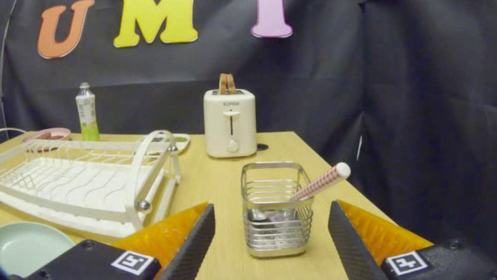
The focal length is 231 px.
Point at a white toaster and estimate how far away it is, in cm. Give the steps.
Location: (230, 122)
Opposite edges: (204, 123), (255, 122)
Apparent size = √((255 - 204)² + (123 - 122)²) = 51 px
Actual size ≈ 12.1 cm
Depth = focal length · actual size / apparent size = 231 · 12.1 / 51 = 54.8 cm
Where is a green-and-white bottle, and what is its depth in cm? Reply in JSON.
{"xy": [86, 112], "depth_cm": 50.5}
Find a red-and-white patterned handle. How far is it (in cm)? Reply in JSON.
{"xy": [320, 183], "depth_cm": 18.8}
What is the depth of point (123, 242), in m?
0.077
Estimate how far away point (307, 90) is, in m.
0.909
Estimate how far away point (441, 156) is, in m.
0.517
